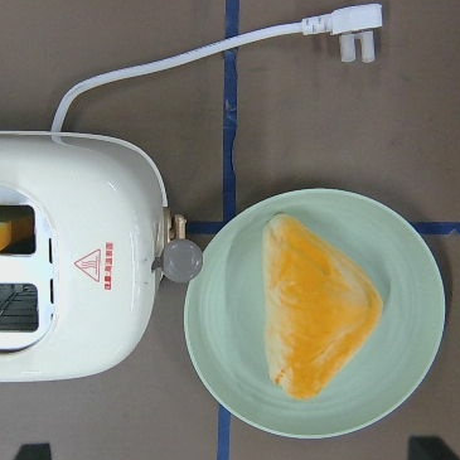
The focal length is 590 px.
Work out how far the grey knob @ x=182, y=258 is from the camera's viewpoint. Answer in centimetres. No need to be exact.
32
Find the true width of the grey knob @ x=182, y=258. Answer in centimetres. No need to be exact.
2
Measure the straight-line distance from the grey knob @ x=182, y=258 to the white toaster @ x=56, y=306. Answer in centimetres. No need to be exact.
7
